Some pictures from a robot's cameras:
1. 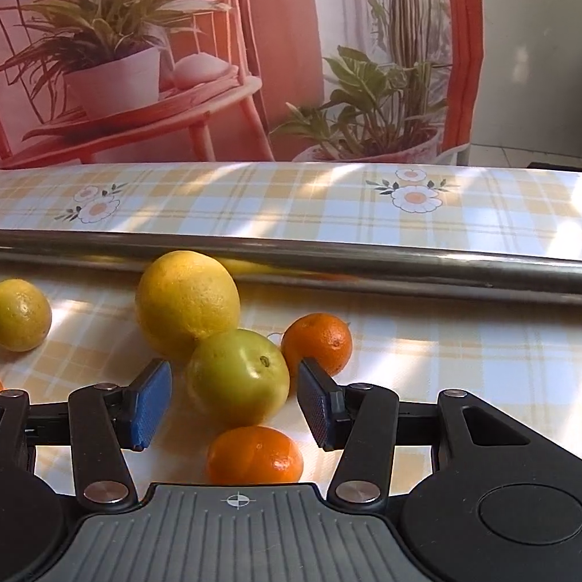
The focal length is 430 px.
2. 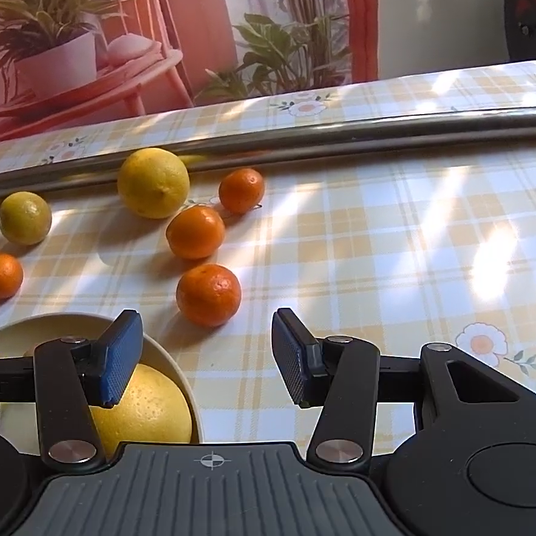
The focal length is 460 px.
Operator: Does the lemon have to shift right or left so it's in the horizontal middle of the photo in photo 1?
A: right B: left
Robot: A
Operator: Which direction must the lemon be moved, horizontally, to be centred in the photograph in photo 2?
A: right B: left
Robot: A
